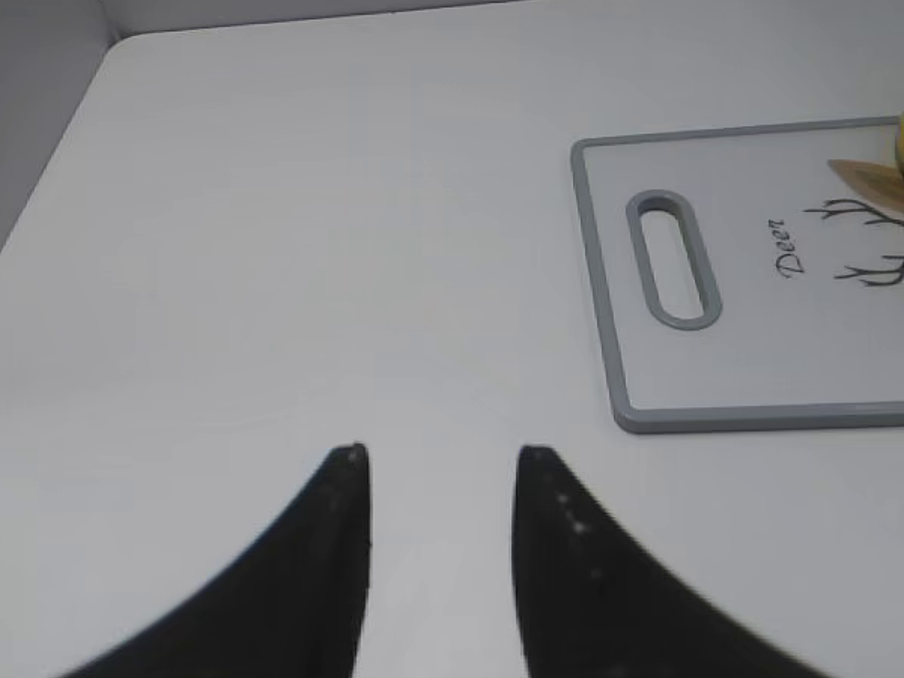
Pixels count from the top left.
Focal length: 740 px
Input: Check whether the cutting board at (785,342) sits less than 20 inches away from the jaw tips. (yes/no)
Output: Yes.
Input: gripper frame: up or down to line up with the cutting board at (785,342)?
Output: Down.
